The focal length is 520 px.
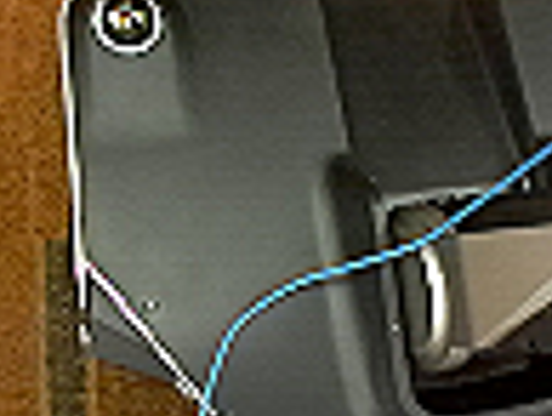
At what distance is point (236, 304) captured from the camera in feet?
1.287

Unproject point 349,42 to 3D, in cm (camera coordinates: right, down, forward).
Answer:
(7.3, -16.2, 50.7)

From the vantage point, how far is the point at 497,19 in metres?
0.513

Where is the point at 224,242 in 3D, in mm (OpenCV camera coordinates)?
(-40, 27, 404)

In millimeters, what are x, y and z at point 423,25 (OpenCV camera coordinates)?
(154, -189, 532)

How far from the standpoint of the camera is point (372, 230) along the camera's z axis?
0.388 metres

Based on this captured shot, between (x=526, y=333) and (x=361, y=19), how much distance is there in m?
0.352

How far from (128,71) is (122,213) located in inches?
4.58

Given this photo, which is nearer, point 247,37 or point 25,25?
point 247,37

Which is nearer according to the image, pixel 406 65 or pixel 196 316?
pixel 196 316

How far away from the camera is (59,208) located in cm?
68.0

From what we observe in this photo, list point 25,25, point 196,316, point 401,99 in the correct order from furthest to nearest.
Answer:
point 25,25
point 401,99
point 196,316

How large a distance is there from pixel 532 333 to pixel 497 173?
0.794ft

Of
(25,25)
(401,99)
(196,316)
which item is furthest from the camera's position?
(25,25)

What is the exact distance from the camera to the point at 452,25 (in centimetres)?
53.6

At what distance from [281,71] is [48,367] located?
0.484m

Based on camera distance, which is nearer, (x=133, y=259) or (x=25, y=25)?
(x=133, y=259)

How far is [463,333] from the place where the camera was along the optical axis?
32.3cm

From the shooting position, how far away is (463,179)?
0.485 meters

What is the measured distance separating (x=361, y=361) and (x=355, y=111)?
22.8cm

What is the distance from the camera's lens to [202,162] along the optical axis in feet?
1.369

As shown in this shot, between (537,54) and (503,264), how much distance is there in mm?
316

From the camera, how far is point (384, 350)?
381mm
